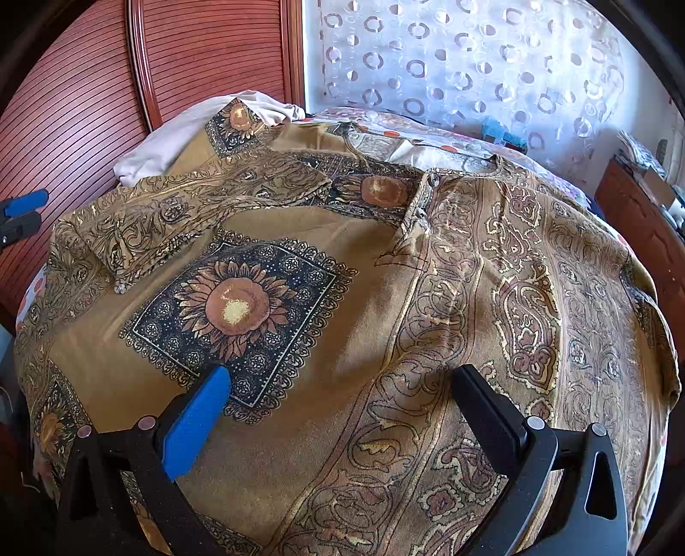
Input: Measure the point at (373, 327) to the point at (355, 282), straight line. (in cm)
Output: I'd say 2.9 centimetres.
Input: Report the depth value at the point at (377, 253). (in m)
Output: The camera is 0.151 metres from the point at (377, 253).
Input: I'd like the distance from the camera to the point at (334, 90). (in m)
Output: Estimated at 1.616 metres.
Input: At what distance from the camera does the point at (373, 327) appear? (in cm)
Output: I'd say 11.9 centimetres.
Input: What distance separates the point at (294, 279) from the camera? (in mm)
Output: About 141 millimetres.
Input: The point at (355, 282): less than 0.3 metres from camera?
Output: Yes
